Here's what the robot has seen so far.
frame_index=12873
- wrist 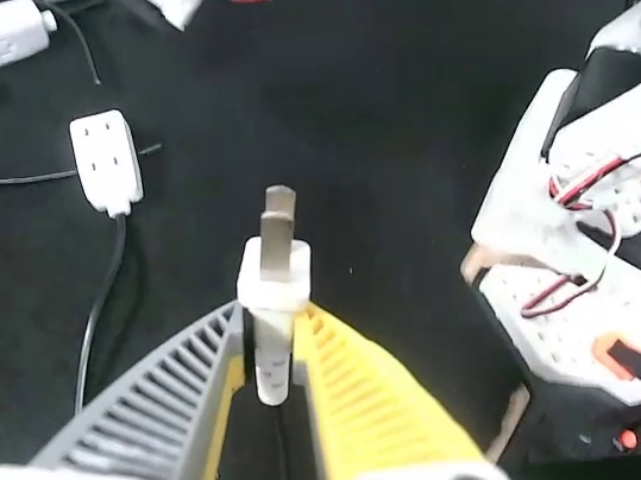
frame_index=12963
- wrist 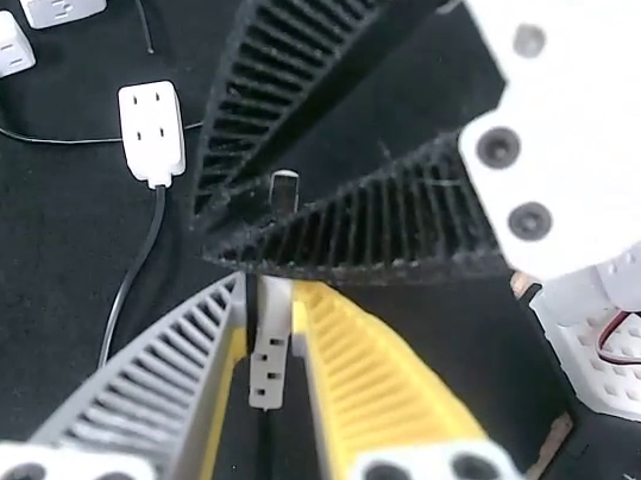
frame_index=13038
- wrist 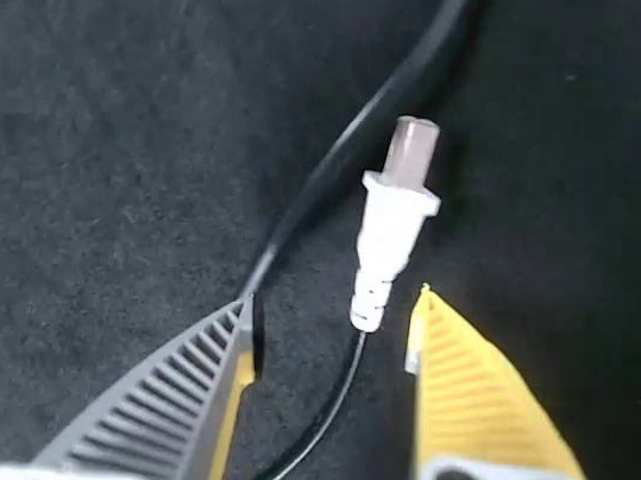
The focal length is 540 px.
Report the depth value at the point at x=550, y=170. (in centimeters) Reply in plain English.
Approximately 14.7 cm.

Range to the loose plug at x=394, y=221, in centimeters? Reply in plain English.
Its depth is about 13.0 cm.

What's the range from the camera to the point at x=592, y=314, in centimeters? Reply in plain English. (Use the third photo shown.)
Maybe 15.7 cm.

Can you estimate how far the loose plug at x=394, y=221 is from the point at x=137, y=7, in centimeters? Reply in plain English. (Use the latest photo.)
Close to 8.5 cm.

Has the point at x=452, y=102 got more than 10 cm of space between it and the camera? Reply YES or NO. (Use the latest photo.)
YES

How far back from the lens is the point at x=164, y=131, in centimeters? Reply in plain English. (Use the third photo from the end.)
I'd say 32.4 cm.

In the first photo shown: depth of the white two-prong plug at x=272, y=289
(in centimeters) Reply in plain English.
It's about 11.5 cm away.

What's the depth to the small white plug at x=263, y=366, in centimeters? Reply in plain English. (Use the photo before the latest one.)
The depth is 14.4 cm.

